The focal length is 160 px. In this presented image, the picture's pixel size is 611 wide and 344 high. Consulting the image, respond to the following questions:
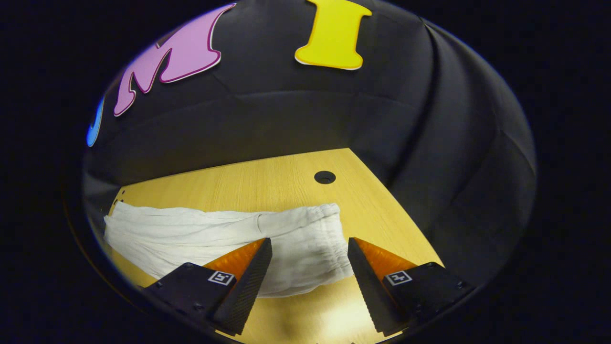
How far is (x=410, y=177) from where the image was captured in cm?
47.1

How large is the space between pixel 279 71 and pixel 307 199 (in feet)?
0.87

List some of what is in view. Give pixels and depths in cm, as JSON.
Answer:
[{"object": "gathered waist", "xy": [329, 239], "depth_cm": 19.8}]

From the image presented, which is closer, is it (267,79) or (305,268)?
(305,268)

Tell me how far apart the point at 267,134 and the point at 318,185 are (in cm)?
16.5

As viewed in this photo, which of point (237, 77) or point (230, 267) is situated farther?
point (237, 77)

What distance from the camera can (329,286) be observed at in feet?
0.49

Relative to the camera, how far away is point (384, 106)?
0.994 ft

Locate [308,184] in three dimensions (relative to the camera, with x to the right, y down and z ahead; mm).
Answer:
(4, 20, 301)

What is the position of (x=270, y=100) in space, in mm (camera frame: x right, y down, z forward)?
(-67, -161, 250)

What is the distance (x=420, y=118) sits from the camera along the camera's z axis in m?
0.34

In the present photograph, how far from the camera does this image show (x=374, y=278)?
0.230 feet

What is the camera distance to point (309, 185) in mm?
300

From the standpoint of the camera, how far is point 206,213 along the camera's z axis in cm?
23.5

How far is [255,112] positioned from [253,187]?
0.555 ft

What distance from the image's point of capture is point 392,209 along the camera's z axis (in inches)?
9.80

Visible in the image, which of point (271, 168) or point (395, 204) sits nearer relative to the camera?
point (395, 204)

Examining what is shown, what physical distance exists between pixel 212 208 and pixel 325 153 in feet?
0.98
